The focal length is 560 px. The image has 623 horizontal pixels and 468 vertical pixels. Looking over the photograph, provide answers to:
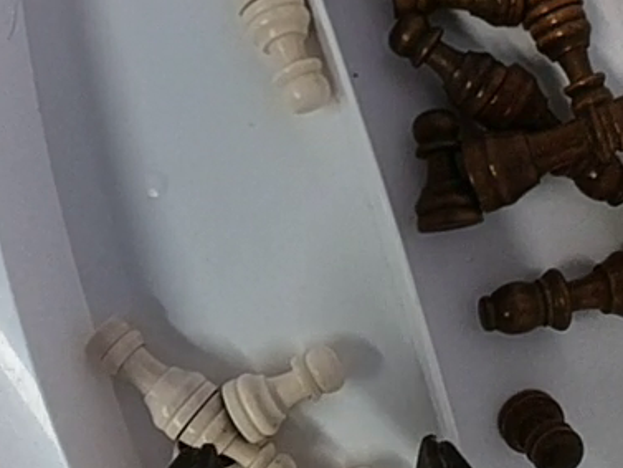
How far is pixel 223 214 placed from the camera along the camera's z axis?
135 mm

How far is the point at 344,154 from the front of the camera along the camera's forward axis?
133 mm

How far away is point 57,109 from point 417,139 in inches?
3.71

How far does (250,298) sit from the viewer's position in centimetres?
13.5

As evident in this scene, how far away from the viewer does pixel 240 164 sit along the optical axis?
5.31 inches

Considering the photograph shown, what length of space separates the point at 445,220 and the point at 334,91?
0.04 metres

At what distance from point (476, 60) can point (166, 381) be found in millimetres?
102

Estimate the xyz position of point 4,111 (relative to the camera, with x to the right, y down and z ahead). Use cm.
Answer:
(-7.9, -3.0, 12.7)

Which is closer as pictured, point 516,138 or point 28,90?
point 516,138

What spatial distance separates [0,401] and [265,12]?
12.8 cm

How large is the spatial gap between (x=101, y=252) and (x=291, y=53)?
69 mm

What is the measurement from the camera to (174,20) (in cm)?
13.6

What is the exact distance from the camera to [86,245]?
138 mm

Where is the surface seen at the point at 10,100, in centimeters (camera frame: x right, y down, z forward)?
(-7.9, -3.4, 13.0)

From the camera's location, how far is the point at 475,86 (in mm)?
118

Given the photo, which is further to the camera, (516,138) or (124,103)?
(124,103)

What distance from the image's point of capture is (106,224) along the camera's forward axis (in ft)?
0.45

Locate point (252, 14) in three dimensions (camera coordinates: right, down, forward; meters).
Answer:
(-0.014, -0.051, 0.123)

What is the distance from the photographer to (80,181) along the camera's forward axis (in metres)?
0.14

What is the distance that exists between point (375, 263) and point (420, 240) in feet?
0.04
